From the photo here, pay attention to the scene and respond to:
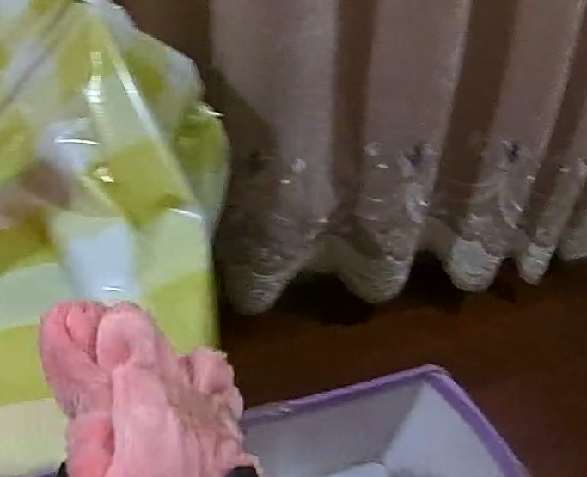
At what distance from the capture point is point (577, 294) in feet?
4.297

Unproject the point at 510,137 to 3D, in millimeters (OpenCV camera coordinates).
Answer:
(402, -195, 905)

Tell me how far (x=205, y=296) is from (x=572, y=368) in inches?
44.02

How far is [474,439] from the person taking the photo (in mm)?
278

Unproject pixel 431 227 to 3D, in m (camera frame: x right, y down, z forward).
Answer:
(0.293, -0.032, 1.094)

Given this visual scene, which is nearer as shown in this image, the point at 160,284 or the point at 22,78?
the point at 160,284

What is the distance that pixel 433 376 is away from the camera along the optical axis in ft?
0.962

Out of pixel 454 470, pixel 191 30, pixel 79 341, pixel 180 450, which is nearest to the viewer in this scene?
pixel 180 450

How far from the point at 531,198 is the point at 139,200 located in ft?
3.113

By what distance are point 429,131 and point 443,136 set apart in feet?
0.089

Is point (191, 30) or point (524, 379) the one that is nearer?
point (191, 30)

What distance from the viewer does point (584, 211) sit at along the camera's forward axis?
1166 mm

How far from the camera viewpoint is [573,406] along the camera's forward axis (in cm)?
104.0

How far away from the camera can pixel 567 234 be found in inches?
47.48

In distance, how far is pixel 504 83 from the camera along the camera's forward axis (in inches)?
33.28

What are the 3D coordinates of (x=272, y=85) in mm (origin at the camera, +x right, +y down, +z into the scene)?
(-22, -214, 722)

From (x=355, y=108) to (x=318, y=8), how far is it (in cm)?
18.9

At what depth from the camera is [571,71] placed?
84.5 centimetres

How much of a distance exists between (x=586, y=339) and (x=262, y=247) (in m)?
0.890

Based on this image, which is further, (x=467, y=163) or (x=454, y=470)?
(x=467, y=163)

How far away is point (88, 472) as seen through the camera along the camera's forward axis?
0.295ft

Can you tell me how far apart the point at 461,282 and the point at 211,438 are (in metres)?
1.089

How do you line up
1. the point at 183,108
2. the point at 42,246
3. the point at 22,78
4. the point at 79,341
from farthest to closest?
the point at 183,108, the point at 22,78, the point at 42,246, the point at 79,341
